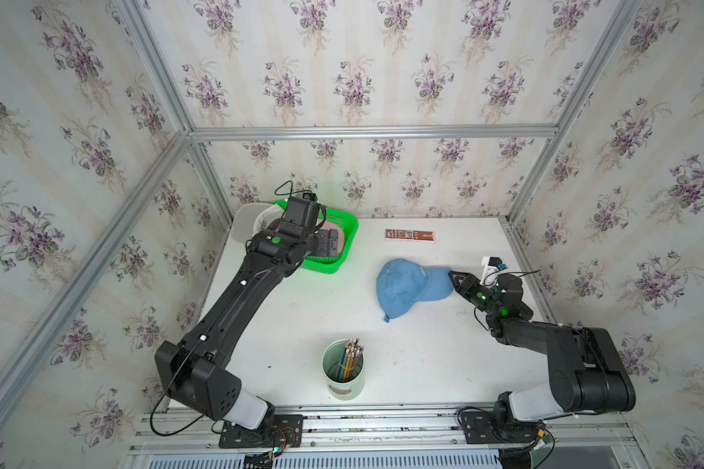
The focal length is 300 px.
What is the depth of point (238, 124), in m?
0.964
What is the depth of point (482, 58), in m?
0.839
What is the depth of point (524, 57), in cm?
83.5
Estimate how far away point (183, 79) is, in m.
0.852
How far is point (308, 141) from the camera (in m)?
1.026
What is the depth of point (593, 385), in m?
0.441
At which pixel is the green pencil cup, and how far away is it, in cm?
(347, 391), 72.6 cm
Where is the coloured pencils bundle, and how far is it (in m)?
(354, 349), 0.699 m
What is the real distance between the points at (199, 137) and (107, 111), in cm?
29.1
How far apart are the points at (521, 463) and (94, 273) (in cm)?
103.3
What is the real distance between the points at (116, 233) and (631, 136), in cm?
126.4
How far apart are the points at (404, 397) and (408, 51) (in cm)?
94.9
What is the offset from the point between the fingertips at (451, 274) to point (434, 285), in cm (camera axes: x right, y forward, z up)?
-5.2, -0.1, -3.4
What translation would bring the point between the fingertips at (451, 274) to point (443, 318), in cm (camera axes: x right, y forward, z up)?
-2.2, 0.1, -13.6
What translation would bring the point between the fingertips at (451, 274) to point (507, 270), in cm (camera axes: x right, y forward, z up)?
12.3, -10.4, 2.0
